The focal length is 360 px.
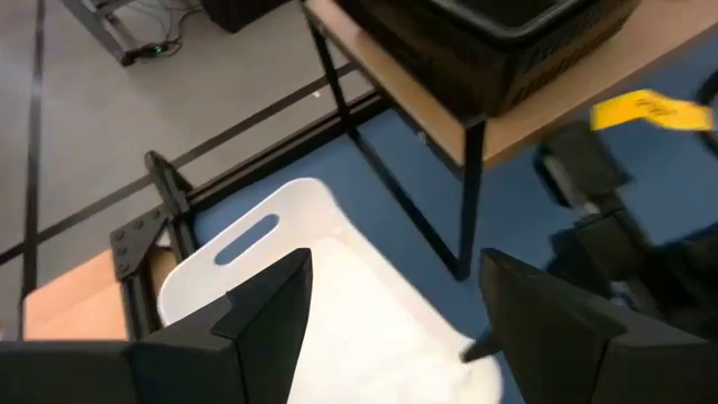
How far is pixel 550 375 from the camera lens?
7.3 cm

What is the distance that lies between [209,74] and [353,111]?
6.297 feet

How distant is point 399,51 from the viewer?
0.193m

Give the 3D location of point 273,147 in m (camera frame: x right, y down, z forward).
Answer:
(-0.094, -0.061, 0.386)

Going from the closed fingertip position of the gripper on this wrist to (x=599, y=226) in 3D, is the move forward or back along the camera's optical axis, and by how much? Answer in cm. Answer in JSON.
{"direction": "forward", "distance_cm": 3.6}

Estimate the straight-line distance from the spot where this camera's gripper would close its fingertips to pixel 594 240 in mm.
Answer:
91

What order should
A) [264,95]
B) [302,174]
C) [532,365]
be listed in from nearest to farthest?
1. [532,365]
2. [302,174]
3. [264,95]

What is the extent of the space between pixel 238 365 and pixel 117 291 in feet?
1.203

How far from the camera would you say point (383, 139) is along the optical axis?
383mm

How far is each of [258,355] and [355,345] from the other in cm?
21.8

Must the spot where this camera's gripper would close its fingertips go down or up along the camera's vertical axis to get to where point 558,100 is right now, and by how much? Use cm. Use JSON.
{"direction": "up", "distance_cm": 7.2}

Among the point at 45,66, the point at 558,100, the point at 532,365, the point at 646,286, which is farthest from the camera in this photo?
the point at 45,66

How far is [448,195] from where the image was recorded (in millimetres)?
334

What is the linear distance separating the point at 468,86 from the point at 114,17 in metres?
3.144

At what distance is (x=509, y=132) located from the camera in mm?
178

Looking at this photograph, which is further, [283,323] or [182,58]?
[182,58]

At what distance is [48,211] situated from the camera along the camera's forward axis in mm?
1728

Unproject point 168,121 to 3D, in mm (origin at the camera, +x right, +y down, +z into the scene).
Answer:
(-1004, -435, 1877)

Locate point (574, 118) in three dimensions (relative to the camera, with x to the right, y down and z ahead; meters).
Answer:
(0.110, -0.045, 0.187)

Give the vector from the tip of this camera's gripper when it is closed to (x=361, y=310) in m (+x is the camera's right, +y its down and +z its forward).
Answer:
(-0.010, 0.062, 0.173)

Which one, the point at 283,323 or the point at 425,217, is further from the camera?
the point at 425,217

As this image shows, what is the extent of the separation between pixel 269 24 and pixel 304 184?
7.145ft

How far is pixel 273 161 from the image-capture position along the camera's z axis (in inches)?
15.01

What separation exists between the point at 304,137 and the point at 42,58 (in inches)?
125.83

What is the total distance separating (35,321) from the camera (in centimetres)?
36.0

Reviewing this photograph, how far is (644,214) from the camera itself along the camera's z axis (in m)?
0.290

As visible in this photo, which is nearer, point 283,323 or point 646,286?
point 283,323
